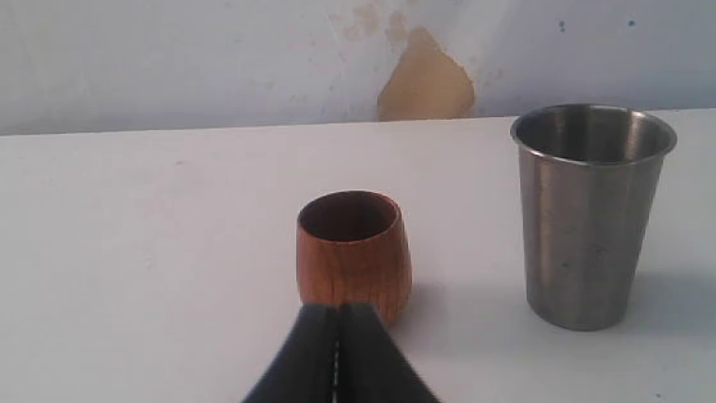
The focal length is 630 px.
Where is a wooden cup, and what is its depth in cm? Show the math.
Location: (352, 243)
Opposite edges: (296, 257), (408, 257)
Span in the image = 408 - 296 = 112 px
Actual span ≈ 7.2 cm
Depth = focal length · actual span / span in the image = 630 · 7.2 / 112 = 40.5 cm
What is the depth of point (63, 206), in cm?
63.3
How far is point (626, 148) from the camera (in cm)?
40.0
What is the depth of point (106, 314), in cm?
46.1
